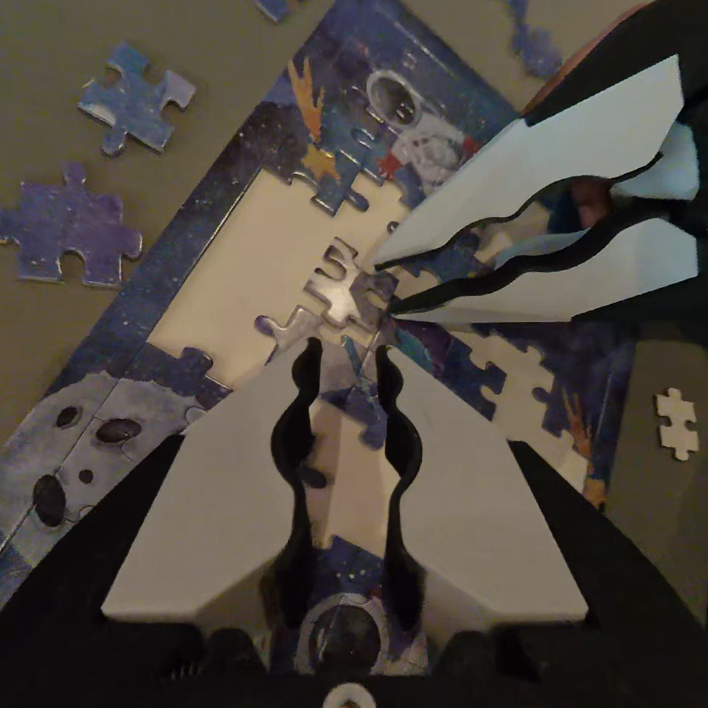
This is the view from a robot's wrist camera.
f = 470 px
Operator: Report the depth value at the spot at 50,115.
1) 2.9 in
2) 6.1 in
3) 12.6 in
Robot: 2)
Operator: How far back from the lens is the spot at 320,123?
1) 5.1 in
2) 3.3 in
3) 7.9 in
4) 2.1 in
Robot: 3)
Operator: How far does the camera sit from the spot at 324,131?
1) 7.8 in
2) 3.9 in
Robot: 1)
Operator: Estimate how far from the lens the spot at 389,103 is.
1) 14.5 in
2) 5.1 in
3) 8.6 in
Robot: 3)
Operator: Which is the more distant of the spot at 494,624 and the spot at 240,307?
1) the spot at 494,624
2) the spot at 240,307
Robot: 2)
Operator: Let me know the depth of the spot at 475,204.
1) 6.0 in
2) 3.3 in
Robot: 1)
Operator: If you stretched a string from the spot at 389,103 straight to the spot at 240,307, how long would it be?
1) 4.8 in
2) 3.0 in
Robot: 1)
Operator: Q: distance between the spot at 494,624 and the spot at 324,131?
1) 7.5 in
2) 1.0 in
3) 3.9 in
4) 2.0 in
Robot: 1)
